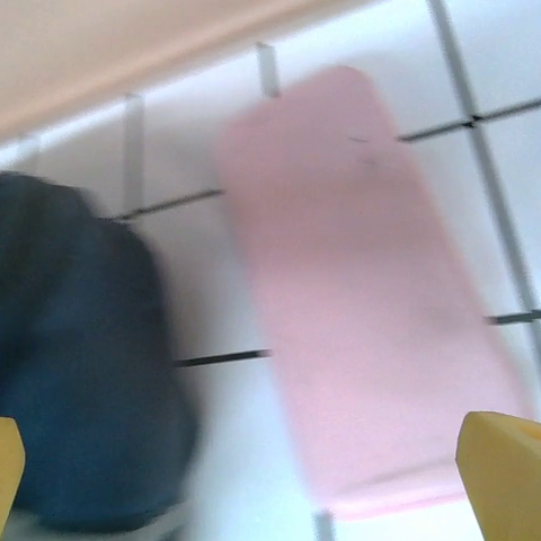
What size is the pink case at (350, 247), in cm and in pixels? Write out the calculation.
True size ≈ 21.3 cm
Edge pixels: (295, 88), (438, 500)
Size in pixels = √((438 − 295)² + (500 − 88)²) = 436 px
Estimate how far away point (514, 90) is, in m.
0.217
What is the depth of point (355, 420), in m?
0.190
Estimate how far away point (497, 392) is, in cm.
18.3
